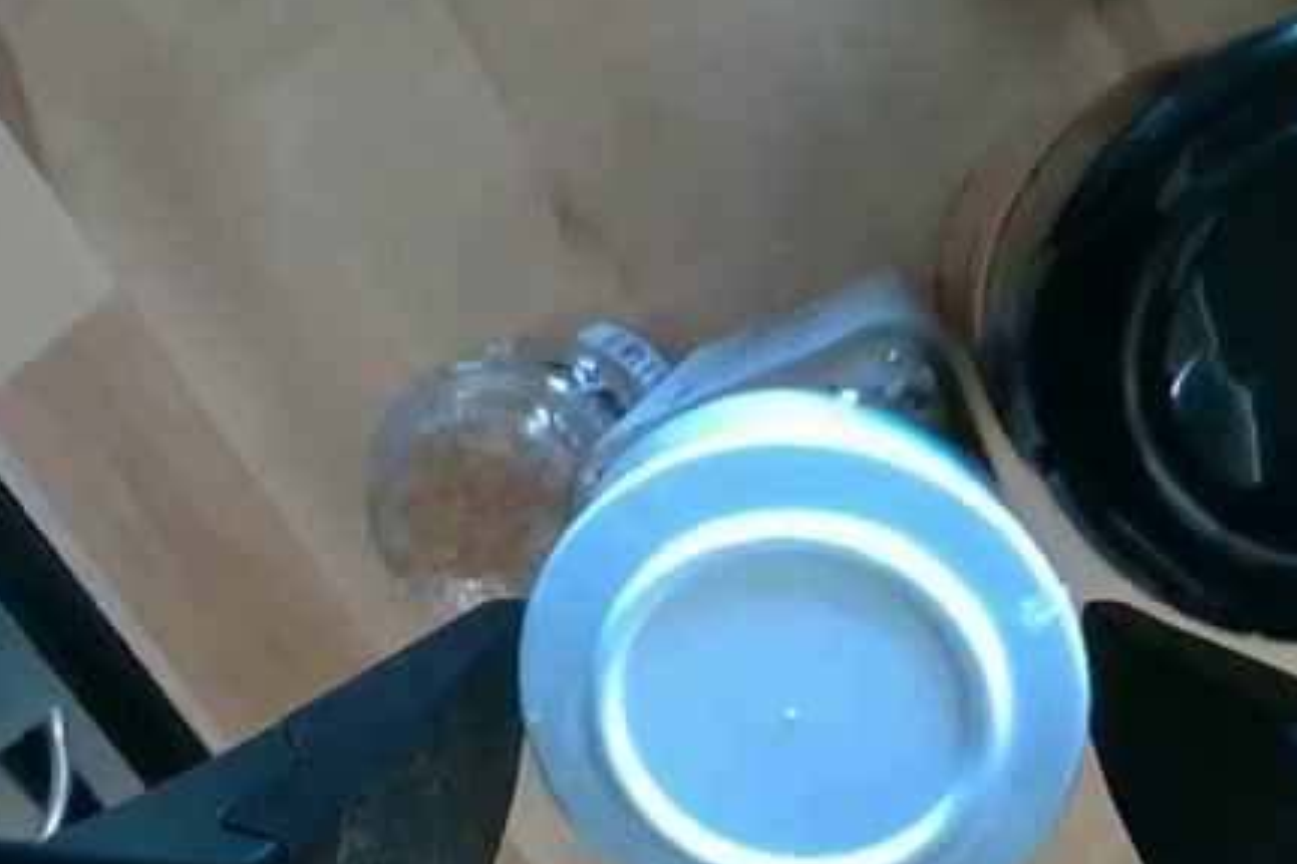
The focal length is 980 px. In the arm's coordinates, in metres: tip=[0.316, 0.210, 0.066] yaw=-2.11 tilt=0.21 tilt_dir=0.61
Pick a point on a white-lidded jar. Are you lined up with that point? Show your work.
White-lidded jar: pixel (786, 693)
Going straight down, the gripper lands at: (803, 641)
Offset right in the image ≈ 0.001 m
Offset up in the image ≈ 0.006 m, after correcting for the viewing angle (in raw pixels, the point is below the landing spot)
Image right, in the arm's axes = (cos(yaw), sin(yaw)) = (cos(-2.11), sin(-2.11)) = (-0.513, -0.858)
Image up, in the arm's axes = (-sin(yaw), cos(yaw)) = (0.858, -0.513)
Move = offset right × image right + offset up × image up = 0.001 × (-0.513, -0.858) + 0.006 × (0.858, -0.513) = (0.005, -0.004) m
New position = tip + move = (0.316, 0.210) + (0.005, -0.004) = (0.321, 0.206) m
Distance to move = √(0.005² + (-0.004)²) = 0.006 m
Lined up (within 0.02 m)? 0.006 < 0.02, so yes
